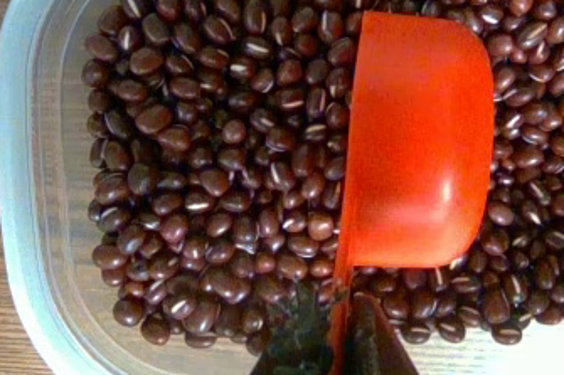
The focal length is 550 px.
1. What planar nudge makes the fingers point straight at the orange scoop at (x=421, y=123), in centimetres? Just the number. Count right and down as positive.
+1.5, -2.6
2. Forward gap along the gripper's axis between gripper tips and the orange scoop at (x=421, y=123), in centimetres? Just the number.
2.5
